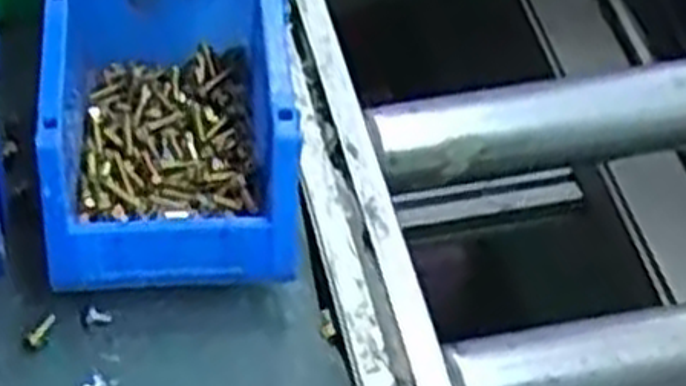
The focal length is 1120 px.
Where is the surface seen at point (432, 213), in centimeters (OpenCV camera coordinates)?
(7.1, 1.7, 91.7)

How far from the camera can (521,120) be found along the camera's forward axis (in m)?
0.63

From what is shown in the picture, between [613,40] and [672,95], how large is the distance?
43.4 centimetres

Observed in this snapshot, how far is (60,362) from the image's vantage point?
470mm

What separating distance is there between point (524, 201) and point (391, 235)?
0.39 meters

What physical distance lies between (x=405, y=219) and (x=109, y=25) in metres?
0.42

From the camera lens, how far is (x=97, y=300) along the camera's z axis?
0.48 metres

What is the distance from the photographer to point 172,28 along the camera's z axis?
562mm

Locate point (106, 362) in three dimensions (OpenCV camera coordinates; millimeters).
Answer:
(-102, 73, 472)

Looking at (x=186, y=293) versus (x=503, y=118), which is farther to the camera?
(x=503, y=118)

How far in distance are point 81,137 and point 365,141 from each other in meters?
0.15

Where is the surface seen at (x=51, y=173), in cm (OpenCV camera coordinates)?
(-12.2, -0.8, 45.9)

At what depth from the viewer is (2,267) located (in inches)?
18.59

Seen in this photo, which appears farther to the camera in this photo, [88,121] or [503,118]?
[503,118]

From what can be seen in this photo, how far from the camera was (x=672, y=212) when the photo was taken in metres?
0.95

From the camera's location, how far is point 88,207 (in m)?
0.49

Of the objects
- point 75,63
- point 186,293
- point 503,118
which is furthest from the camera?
point 503,118

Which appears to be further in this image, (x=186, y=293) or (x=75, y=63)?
(x=75, y=63)

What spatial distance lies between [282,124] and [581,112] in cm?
23.2

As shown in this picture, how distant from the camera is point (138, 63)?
0.55m

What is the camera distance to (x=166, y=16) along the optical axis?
1.812ft

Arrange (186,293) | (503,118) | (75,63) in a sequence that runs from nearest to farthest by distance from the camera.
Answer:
(186,293) < (75,63) < (503,118)

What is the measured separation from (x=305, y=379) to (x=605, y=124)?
0.26 meters
